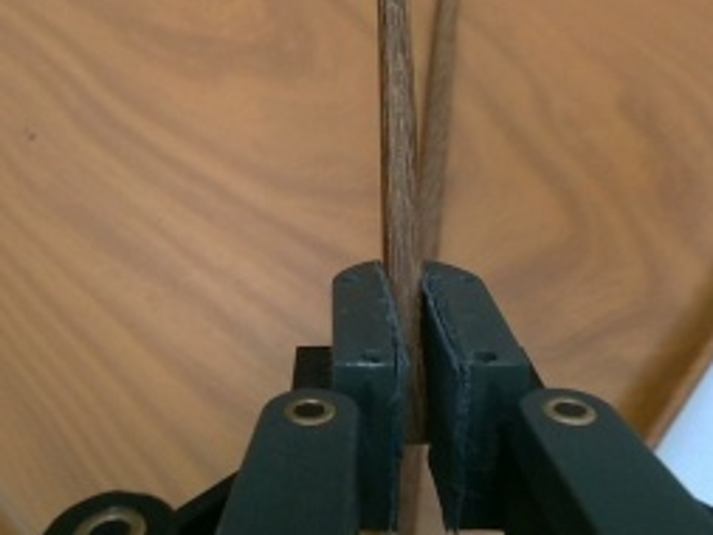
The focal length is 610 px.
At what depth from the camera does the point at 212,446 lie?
0.426 ft

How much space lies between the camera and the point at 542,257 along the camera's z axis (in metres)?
0.15

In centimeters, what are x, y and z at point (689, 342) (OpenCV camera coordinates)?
(7.7, 1.7, 14.2)

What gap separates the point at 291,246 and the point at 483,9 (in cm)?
9.7

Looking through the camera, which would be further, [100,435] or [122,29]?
[122,29]

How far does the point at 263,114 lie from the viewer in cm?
16.6

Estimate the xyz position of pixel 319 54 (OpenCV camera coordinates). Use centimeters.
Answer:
(-1.0, -6.1, 17.5)

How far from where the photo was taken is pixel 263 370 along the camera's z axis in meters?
0.14

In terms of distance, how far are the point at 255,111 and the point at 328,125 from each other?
2.0 centimetres

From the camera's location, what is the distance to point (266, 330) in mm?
141

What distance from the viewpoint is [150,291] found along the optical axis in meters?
0.14

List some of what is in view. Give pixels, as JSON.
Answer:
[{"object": "chopsticks", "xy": [401, 119]}]

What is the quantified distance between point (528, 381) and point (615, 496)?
0.074 ft

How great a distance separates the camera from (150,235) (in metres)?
0.15

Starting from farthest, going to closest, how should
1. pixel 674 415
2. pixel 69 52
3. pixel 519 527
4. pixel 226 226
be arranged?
1. pixel 69 52
2. pixel 226 226
3. pixel 674 415
4. pixel 519 527

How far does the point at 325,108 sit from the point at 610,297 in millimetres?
88

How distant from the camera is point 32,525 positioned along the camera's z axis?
12.2 centimetres

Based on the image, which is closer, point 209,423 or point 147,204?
point 209,423
